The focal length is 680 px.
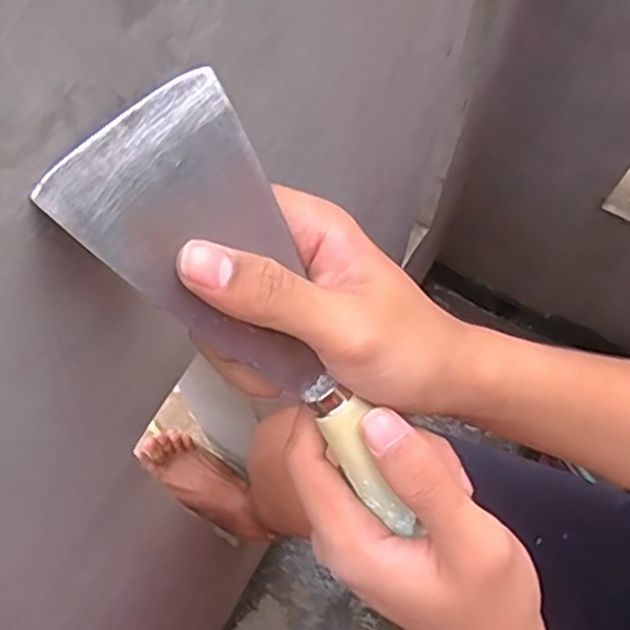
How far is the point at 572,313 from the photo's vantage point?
60.72 inches

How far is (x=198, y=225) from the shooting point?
9.04 inches

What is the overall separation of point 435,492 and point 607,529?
12.60 inches

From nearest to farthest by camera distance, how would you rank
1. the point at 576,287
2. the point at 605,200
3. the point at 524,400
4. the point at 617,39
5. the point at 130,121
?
the point at 130,121
the point at 524,400
the point at 617,39
the point at 605,200
the point at 576,287

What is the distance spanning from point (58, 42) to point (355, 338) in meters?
0.126

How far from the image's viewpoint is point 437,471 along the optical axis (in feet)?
0.805

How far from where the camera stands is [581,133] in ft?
3.738

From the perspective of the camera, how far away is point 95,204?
218 mm

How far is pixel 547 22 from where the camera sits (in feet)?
3.286

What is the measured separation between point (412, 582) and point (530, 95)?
3.368ft

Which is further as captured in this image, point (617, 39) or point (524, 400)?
point (617, 39)

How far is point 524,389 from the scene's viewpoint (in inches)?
11.12

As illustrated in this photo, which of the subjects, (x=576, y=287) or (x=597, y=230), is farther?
(x=576, y=287)

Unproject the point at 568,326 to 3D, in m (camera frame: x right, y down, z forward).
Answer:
(0.586, 0.026, 1.588)

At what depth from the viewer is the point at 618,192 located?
1214mm

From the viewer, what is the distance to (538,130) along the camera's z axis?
1.172m

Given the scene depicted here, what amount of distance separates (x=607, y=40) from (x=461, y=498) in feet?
3.103

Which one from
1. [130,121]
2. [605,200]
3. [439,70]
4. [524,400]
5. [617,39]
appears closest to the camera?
[130,121]

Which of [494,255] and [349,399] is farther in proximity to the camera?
[494,255]

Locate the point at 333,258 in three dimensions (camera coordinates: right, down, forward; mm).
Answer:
(7, -20, 245)

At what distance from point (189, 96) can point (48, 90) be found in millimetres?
47

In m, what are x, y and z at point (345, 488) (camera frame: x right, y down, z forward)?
(0.012, 0.067, 0.261)

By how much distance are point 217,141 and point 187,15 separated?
0.048 meters
